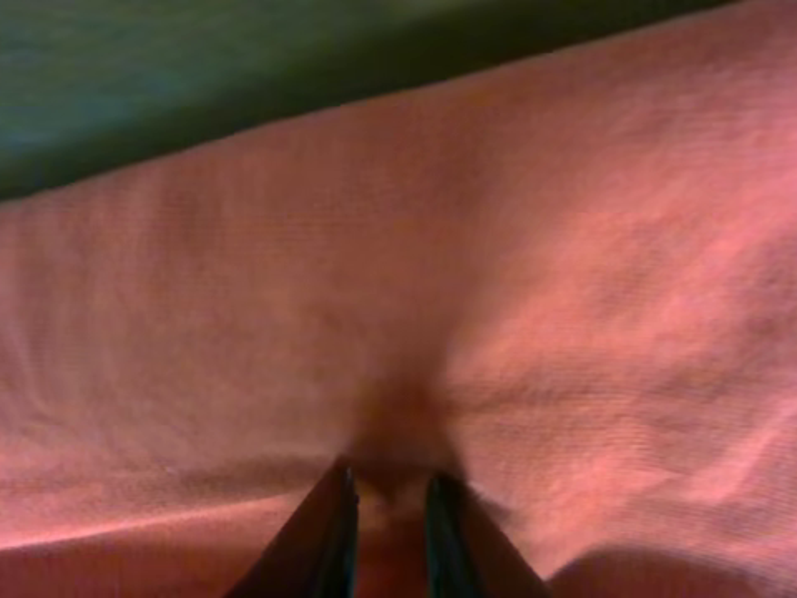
Robot, is the dark teal fabric near (25, 93) under 5 centimeters from your finger tips? Reply YES or NO.
Answer:
NO
What lateral correction lines the TCP up with the red fabric near (547, 273)?
Answer:
right by 2.2 centimeters
If I'm looking through this camera, how far away is the red fabric near (547, 273)?
Answer:
approximately 7.6 centimeters
